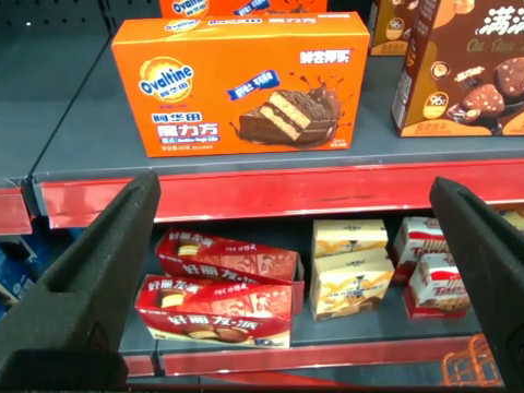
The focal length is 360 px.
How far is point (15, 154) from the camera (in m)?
0.316
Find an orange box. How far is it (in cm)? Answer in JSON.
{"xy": [241, 81], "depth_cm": 25.1}
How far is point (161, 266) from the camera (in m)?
0.675
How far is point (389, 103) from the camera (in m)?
0.347
